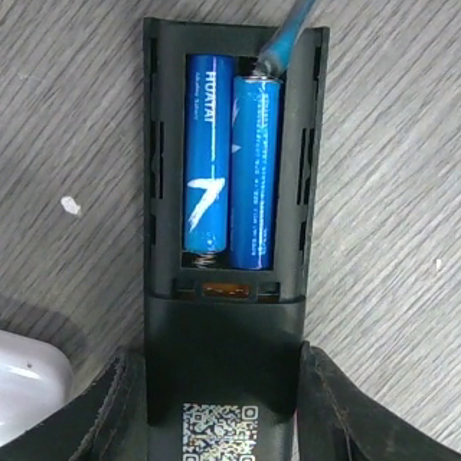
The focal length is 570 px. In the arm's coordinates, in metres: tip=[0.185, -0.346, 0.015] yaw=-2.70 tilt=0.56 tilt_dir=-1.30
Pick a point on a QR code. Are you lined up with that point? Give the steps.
QR code: pixel (218, 432)
Where the gripper would land: (224, 357)
Gap right in the image ~ -0.004 m
Gap up in the image ~ -0.015 m
Image right, in the arm's axes = (cos(yaw), sin(yaw)) = (cos(-2.70), sin(-2.70)) = (-0.904, -0.427)
Image up, in the arm's axes = (-sin(yaw), cos(yaw)) = (0.427, -0.904)
Move = gap right * image right + gap up * image up = -0.004 * (-0.904, -0.427) + (-0.015) * (0.427, -0.904) = (-0.003, 0.015) m
Goal = tip + move = (0.185, -0.346) + (-0.003, 0.015) = (0.182, -0.331) m
Length of the move = sqrt((-0.003)**2 + 0.015**2) = 0.015 m
Lined up (within 0.02 m)? 0.015 < 0.02, so yes
